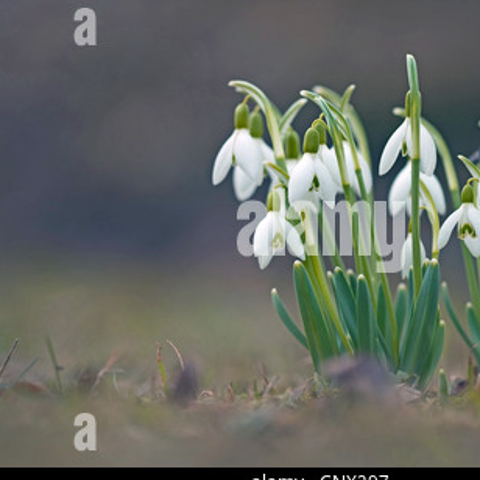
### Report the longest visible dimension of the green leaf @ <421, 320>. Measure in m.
around 0.039 metres

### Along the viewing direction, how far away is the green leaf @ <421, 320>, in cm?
around 44.0 centimetres

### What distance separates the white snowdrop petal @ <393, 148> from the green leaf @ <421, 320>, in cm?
around 6.1 centimetres

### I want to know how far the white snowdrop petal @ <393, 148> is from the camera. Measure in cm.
around 44.2 centimetres

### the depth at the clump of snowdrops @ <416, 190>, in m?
around 0.435 metres

